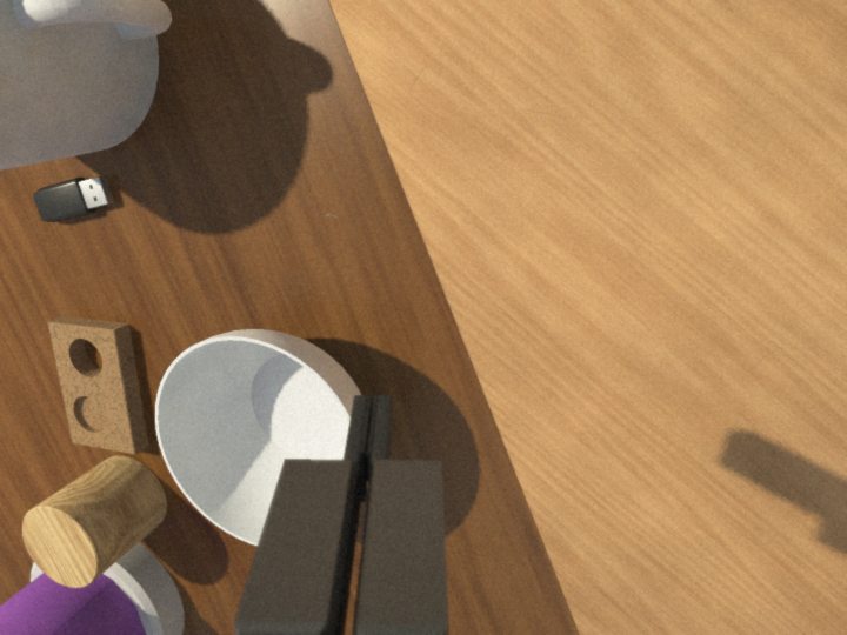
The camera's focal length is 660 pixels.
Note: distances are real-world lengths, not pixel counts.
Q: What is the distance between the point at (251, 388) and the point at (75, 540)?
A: 0.106 meters
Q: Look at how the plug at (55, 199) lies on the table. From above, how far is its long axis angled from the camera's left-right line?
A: 14 degrees
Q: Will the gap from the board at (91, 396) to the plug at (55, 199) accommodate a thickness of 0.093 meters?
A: no
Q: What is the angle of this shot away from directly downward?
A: 26 degrees
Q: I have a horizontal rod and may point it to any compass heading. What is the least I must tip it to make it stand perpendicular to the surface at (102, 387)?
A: 90 degrees
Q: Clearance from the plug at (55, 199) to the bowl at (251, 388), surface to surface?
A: 0.080 meters
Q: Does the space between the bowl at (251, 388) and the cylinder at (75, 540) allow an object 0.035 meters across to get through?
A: yes
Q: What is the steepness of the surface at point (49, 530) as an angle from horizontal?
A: 0 degrees
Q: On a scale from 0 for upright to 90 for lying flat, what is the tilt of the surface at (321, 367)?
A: 5 degrees
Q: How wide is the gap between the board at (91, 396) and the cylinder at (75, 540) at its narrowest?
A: 0.008 meters
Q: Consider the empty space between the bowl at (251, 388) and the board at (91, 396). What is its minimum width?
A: 0.049 meters
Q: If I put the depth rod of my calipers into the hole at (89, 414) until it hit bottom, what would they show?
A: 0.003 meters
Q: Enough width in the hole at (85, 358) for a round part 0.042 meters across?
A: no
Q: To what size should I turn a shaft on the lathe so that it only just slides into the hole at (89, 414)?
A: 0.020 meters
